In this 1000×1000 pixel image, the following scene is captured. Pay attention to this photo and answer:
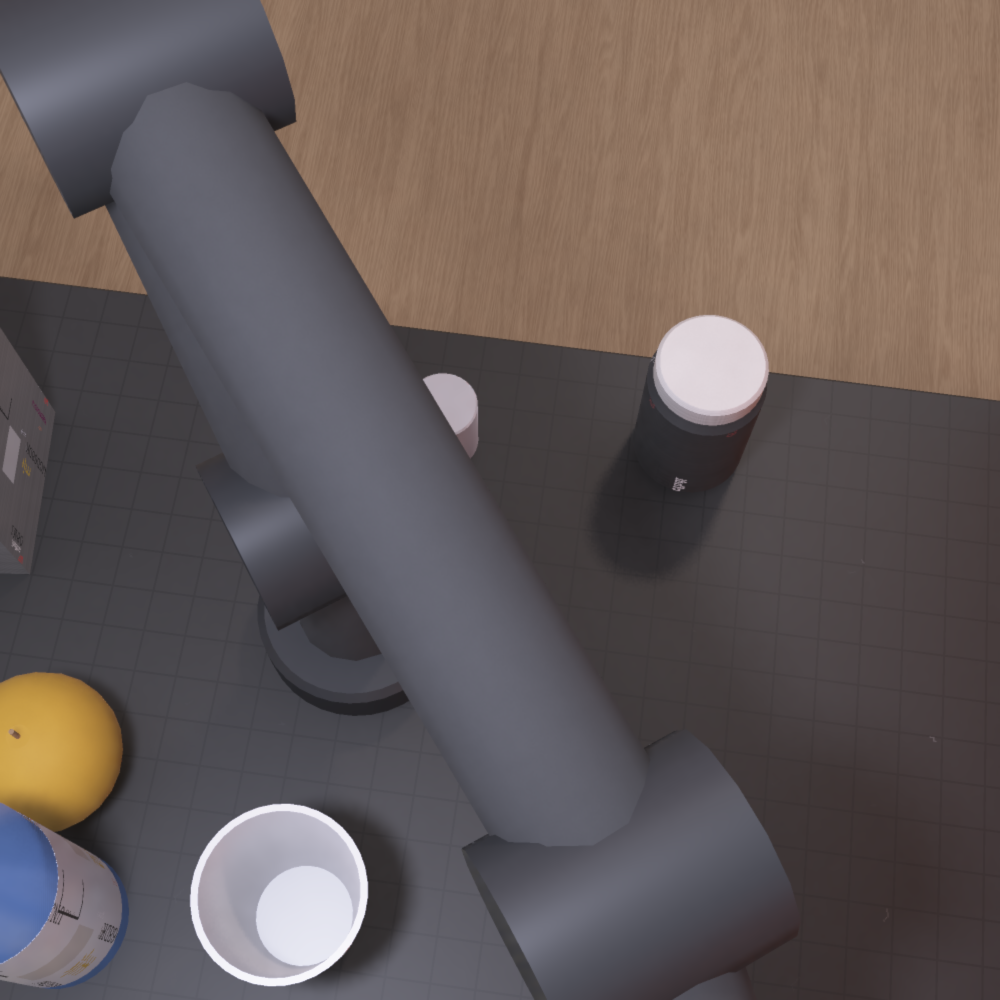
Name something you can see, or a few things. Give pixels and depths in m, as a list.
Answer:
- cup (279,895): 0.714 m

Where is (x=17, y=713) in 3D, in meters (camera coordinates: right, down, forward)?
(-0.226, 0.100, 0.679)

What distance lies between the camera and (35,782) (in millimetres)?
671

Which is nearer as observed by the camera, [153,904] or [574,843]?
[574,843]

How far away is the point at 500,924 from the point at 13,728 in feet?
1.00

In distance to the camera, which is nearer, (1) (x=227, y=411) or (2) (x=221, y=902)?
(1) (x=227, y=411)

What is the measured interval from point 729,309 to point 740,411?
951 mm

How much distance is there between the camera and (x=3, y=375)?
729mm

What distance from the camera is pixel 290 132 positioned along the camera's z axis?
1.72 meters

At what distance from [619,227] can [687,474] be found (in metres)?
0.95

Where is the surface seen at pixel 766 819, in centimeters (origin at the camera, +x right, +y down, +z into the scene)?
(13.5, 16.2, 73.3)

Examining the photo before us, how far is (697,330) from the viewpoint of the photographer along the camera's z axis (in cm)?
72.2

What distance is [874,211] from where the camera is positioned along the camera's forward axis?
168.4cm

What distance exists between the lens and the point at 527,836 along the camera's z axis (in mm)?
452

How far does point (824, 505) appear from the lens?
79.7cm

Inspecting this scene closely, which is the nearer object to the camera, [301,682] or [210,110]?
[210,110]

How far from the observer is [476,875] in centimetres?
46.9

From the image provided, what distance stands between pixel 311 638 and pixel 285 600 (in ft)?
0.47
